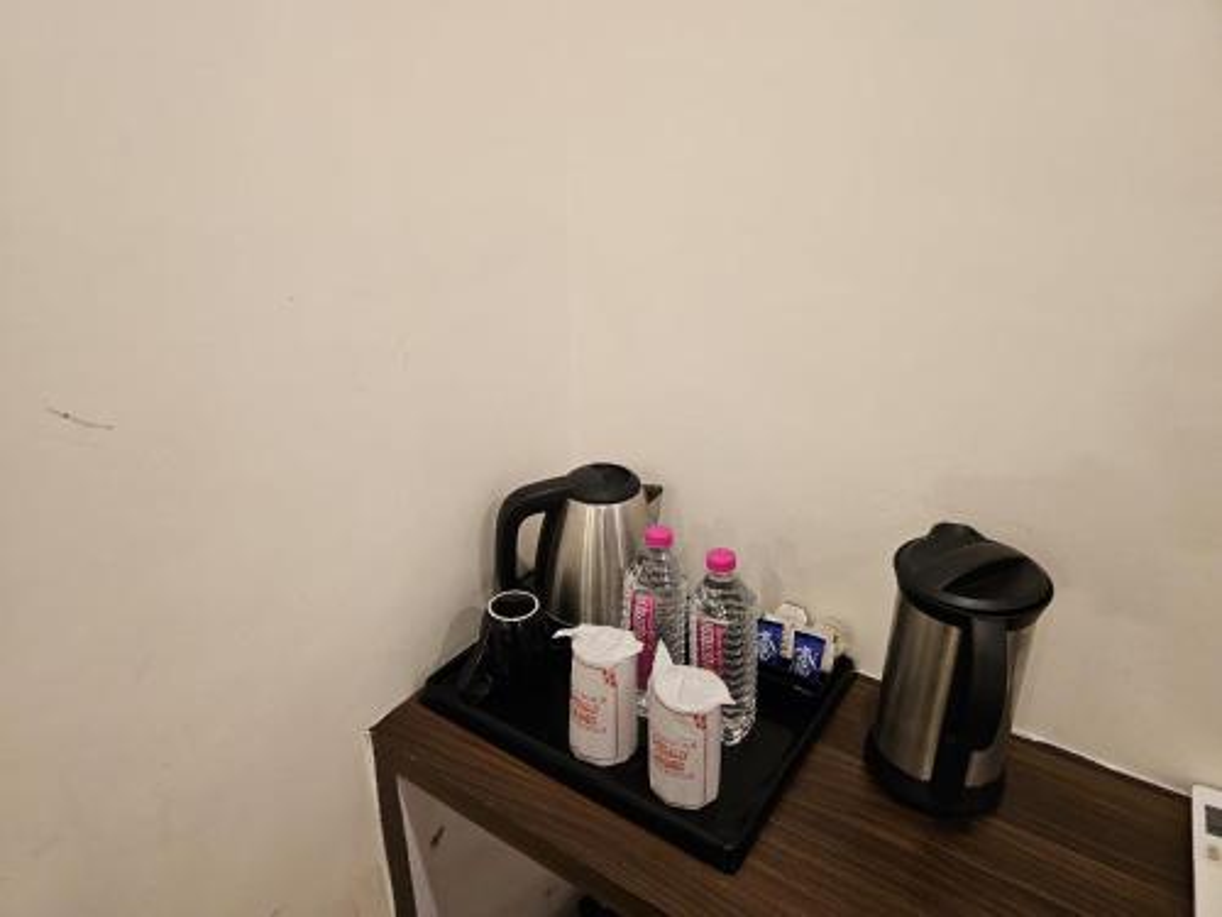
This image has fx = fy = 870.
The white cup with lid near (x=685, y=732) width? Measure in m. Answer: 0.057
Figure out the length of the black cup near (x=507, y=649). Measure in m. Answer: 0.123
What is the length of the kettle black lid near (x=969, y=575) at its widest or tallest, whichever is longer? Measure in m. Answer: 0.131
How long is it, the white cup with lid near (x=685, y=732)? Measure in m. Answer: 0.139
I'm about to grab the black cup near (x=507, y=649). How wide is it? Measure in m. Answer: 0.073
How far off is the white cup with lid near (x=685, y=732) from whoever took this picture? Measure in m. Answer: 0.720
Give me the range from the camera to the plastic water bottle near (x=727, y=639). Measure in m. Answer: 0.820
